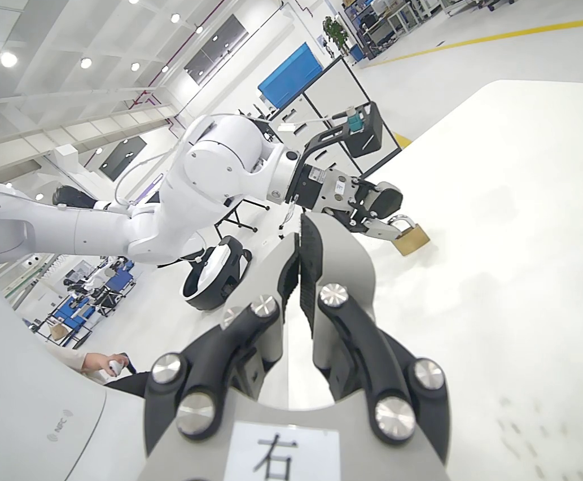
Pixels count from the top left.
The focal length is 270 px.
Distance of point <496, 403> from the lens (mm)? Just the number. 213
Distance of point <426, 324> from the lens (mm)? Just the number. 306
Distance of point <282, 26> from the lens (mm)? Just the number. 5973
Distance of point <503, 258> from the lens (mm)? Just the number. 289
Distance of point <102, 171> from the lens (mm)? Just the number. 6064
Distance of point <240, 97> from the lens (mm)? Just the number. 6217
